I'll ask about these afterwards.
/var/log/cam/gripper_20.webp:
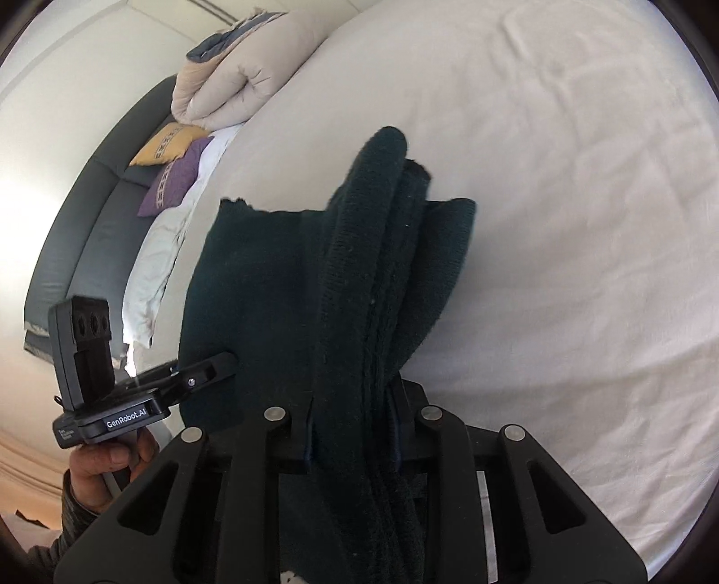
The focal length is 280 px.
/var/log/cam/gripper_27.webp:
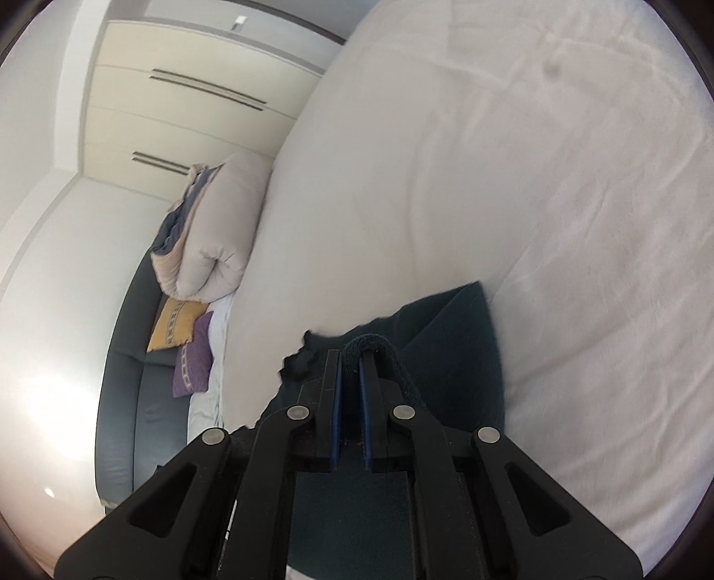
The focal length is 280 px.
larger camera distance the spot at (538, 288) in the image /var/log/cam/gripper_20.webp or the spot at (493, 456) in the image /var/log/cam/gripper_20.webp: the spot at (538, 288) in the image /var/log/cam/gripper_20.webp
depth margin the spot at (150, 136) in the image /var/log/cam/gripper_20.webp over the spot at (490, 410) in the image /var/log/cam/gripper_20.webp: 1.128 m
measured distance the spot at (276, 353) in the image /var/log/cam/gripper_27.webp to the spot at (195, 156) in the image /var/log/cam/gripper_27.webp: 2.314 m
